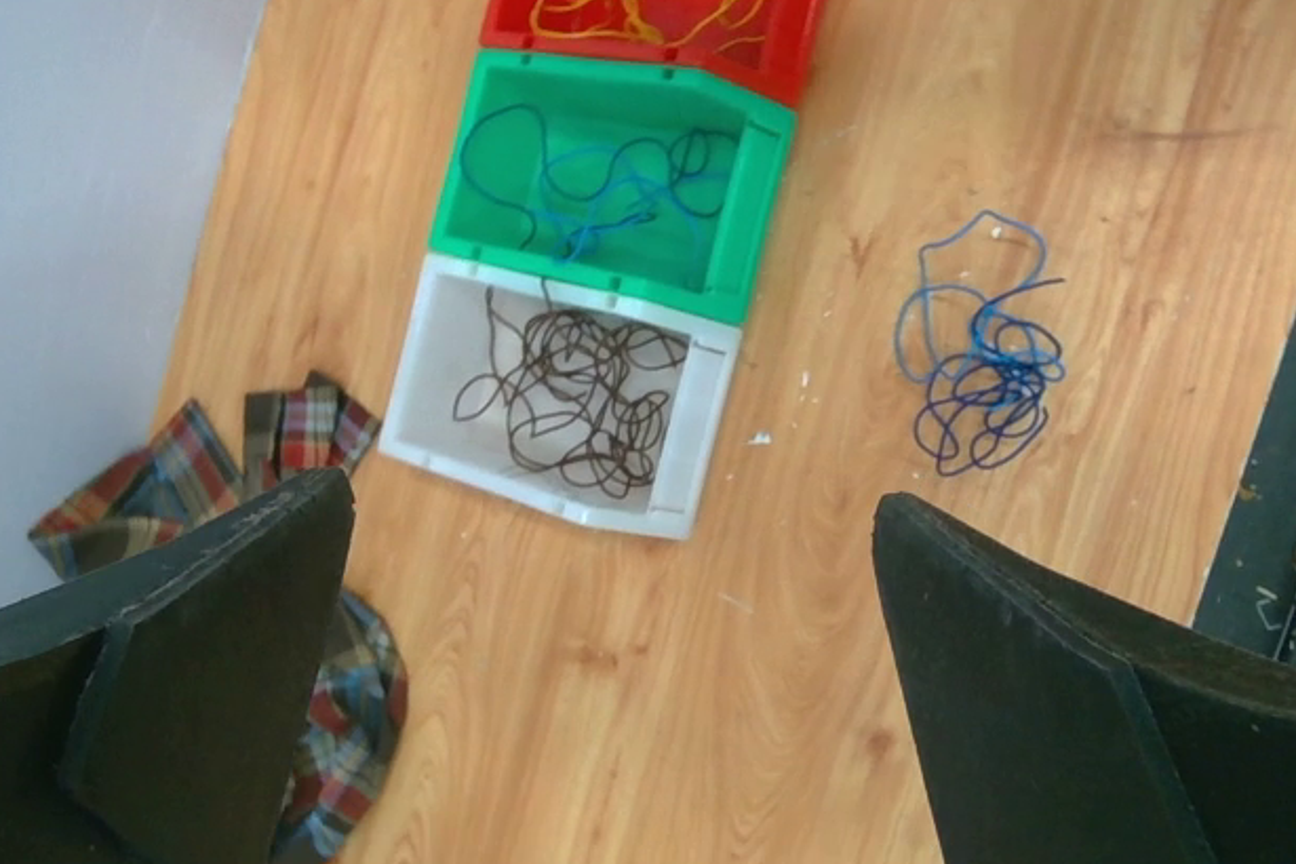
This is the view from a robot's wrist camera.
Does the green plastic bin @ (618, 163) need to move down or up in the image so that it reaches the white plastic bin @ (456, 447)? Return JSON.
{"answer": "down"}
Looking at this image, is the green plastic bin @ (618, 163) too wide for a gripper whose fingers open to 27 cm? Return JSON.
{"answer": false}
